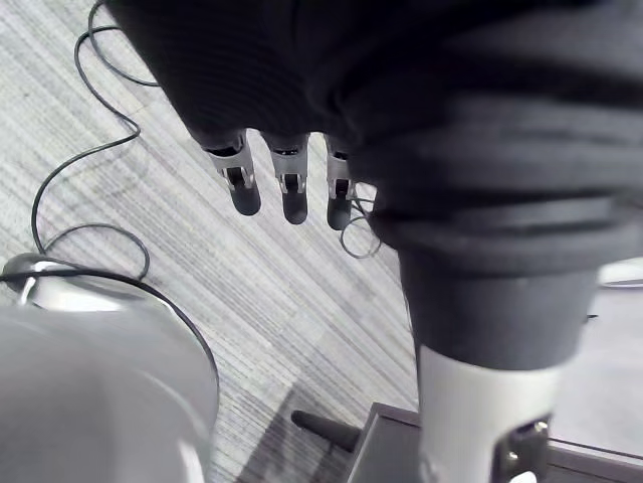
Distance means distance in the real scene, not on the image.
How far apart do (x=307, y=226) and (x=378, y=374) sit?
400 mm

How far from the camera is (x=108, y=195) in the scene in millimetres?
485

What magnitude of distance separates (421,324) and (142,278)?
54.2cm

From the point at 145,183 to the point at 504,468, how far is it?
600 mm

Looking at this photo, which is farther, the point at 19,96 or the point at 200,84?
the point at 19,96

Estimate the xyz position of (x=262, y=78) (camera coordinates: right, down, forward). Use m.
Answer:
(-0.015, -0.038, 0.066)

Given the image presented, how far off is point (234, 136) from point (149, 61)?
0.033 m

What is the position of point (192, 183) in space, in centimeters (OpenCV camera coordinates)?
(-25.8, -13.2, 56.3)

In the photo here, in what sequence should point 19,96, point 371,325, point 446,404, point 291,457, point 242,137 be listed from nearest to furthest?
point 446,404
point 242,137
point 19,96
point 291,457
point 371,325

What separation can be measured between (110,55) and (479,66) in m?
0.687

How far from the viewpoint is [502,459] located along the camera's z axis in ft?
0.203

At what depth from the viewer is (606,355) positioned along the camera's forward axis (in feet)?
2.356

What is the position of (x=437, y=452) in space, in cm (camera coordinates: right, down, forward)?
(2.4, 4.4, 6.8)

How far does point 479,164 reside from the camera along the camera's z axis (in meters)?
0.046

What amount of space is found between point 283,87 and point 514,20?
4.6 centimetres

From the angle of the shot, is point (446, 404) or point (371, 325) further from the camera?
point (371, 325)

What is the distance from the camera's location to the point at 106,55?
0.506 metres

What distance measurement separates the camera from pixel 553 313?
0.053 m

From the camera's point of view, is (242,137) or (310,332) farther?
(310,332)

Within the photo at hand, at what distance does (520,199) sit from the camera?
4.7cm

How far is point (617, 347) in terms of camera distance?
71.4 centimetres

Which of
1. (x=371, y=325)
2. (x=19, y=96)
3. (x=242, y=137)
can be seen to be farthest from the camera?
(x=371, y=325)

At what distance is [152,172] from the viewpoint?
52.7 cm
